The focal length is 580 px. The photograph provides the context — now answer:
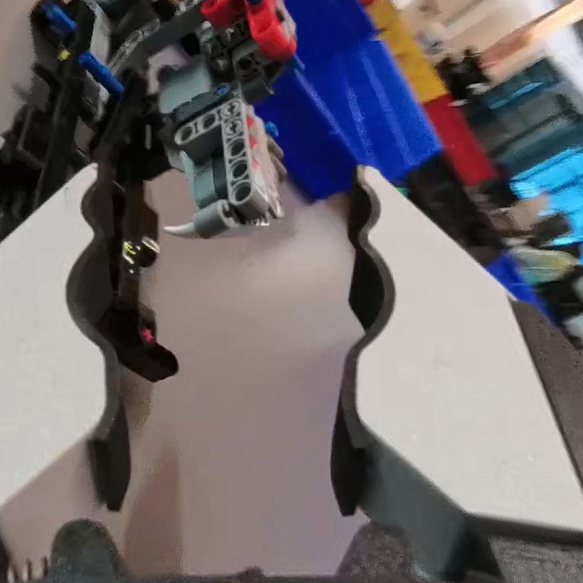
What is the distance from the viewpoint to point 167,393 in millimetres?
195

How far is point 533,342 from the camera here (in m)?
0.09

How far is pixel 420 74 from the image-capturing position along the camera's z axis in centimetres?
192.1

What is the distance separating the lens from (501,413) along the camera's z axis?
0.257 feet

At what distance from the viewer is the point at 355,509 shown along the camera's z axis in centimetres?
27.6

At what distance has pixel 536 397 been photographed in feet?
0.27
